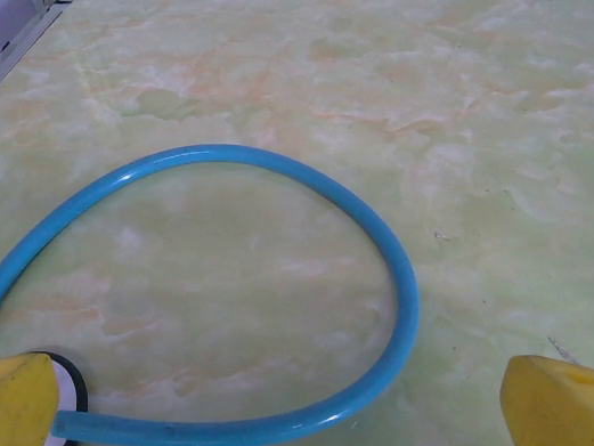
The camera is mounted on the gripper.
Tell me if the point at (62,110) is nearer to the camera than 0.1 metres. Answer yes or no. No
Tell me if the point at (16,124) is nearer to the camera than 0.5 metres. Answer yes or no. Yes
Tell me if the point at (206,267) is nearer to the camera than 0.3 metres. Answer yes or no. Yes
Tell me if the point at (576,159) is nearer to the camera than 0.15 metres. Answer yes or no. No
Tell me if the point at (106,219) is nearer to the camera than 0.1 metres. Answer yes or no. No
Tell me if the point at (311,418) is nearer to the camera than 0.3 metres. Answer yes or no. Yes
